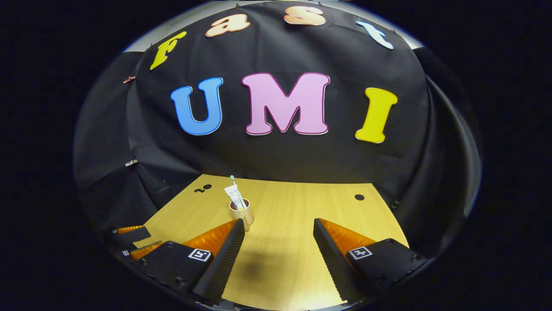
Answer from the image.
Q: Point x=214, y=109 and point x=238, y=177: which of them is farther from the lens?
A: point x=238, y=177
Q: Order point x=290, y=243 and point x=292, y=144 by distance to the camera: which is closest?
A: point x=290, y=243
Q: Find the distance between point x=177, y=122 and the camera.
A: 60.2 cm
Q: whats closer to the camera point x=262, y=213 or point x=362, y=250
A: point x=362, y=250
Q: How far would I have to move to get from point x=214, y=109 to point x=290, y=243 in a straight line?
A: 68.5 cm
